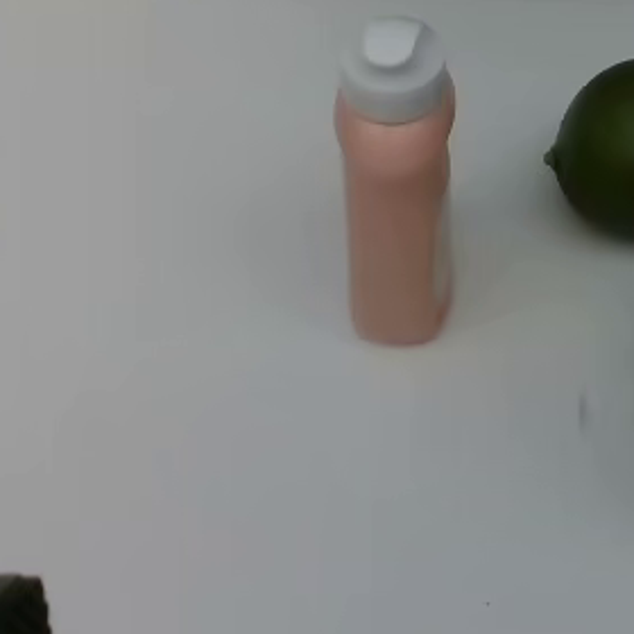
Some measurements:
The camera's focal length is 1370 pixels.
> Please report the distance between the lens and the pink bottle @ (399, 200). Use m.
0.377m
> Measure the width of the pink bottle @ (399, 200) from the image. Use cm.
2.9cm
